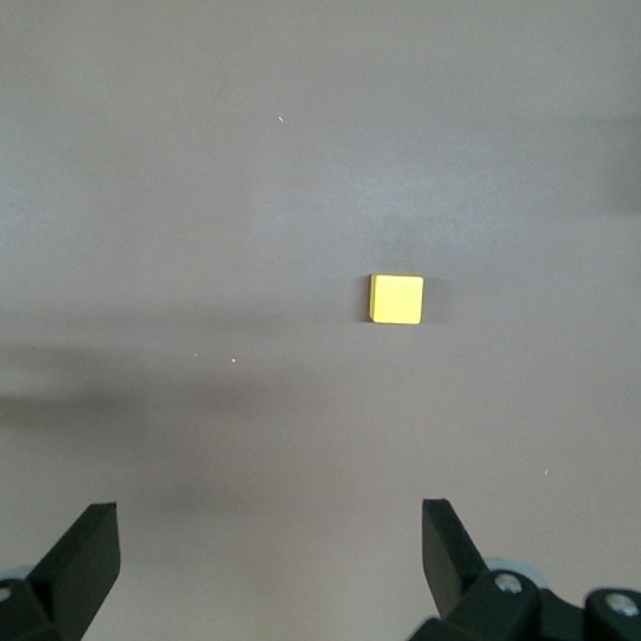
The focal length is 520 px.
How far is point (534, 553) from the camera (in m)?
0.626
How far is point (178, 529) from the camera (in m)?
0.635
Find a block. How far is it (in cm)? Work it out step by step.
Location: (395, 301)
Opposite edges: (369, 298), (422, 300)
Size in the image = √((422 - 369)² + (300 - 298)²) = 53 px
Real size ≈ 5.6 cm
Distance = focal length · real size / size in the image = 520 · 5.6 / 53 = 54.9 cm
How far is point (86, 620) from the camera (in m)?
0.128
